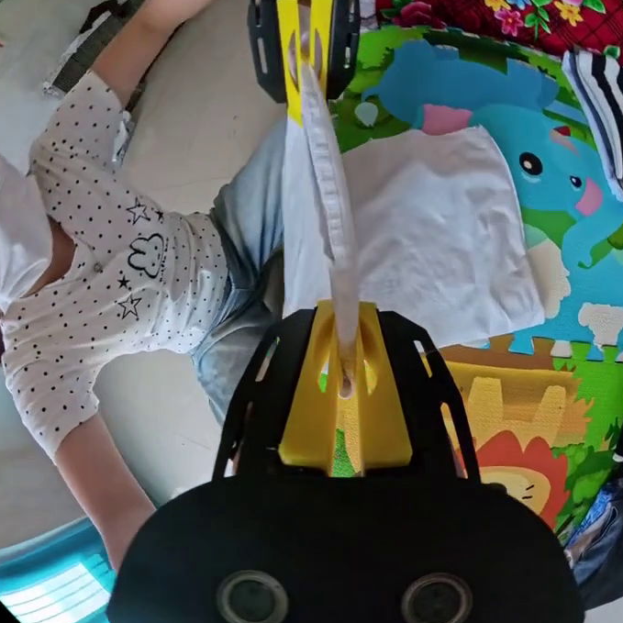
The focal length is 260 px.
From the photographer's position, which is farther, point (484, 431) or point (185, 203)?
point (185, 203)

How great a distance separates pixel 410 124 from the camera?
0.43m

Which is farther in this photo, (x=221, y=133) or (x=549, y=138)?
(x=221, y=133)

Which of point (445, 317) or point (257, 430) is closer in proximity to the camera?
point (257, 430)

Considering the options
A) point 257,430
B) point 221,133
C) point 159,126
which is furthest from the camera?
point 159,126

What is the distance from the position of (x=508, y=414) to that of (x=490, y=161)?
1.558 ft

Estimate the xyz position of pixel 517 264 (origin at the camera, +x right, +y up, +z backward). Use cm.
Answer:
(36.7, 8.4, -36.7)

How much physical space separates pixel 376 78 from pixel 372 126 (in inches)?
6.33

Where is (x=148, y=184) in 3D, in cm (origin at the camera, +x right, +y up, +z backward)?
(-127.2, 93.5, -163.8)

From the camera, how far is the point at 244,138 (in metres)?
1.37

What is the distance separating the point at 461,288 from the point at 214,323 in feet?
2.21

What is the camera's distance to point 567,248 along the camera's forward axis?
1.079 ft

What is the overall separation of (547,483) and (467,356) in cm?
36.2

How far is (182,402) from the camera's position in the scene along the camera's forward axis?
1.74 m

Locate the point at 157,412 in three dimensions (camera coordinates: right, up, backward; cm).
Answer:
(-129.5, -82.5, -187.4)

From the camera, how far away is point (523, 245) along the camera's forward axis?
36.0 centimetres

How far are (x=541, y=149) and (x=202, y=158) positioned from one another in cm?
180.1

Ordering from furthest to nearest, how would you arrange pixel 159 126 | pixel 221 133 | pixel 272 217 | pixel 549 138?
pixel 159 126 → pixel 221 133 → pixel 272 217 → pixel 549 138

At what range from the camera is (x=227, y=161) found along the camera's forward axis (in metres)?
1.40

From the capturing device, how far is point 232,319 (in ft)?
2.69

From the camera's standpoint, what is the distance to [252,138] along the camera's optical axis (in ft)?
4.41

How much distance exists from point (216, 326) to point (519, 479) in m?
0.88

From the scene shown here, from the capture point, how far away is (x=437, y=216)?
39.4cm
